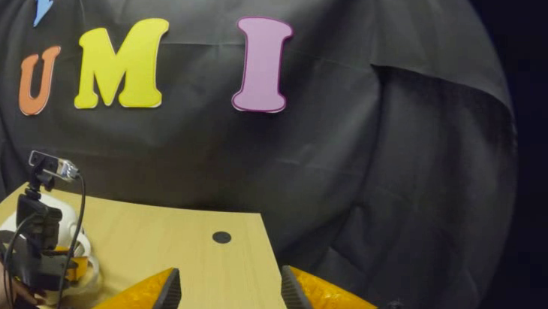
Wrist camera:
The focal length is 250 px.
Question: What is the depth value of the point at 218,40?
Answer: 63.1 cm.

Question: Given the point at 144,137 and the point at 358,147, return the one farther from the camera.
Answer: The point at 358,147.

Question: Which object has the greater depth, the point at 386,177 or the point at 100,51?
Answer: The point at 386,177.

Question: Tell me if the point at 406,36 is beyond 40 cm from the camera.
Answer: Yes.

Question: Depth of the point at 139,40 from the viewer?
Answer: 58.4 cm.

